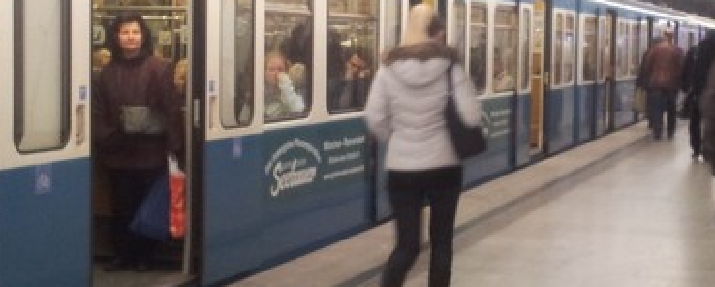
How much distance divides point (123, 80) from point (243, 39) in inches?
29.6

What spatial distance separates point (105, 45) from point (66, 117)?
2948 millimetres

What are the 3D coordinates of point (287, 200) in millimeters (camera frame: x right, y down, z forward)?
(-459, 377, 8949)

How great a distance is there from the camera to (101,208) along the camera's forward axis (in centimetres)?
859

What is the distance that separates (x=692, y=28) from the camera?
34748 mm

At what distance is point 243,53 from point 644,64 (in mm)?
13238

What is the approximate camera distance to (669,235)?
1050cm

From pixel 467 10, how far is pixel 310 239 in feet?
14.6

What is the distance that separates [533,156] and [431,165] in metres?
11.1

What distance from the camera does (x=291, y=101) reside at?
9.12 metres

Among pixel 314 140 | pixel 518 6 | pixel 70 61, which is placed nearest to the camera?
pixel 70 61

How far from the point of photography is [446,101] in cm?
653

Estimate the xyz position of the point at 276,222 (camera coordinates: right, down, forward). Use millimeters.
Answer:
(-523, 505, 8740)

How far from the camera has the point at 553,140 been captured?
59.5 ft

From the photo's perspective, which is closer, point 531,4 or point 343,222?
point 343,222

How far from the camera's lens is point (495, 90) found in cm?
1432

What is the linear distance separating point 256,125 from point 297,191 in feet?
3.06

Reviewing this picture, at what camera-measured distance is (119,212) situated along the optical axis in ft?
26.8

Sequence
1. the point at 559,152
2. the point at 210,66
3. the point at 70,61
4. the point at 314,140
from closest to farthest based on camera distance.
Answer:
the point at 70,61 < the point at 210,66 < the point at 314,140 < the point at 559,152

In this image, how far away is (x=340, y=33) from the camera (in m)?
9.88

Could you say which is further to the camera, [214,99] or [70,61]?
[214,99]

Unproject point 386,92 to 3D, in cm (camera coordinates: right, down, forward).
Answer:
(14, -25, 660)

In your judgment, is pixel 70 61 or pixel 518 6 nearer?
pixel 70 61
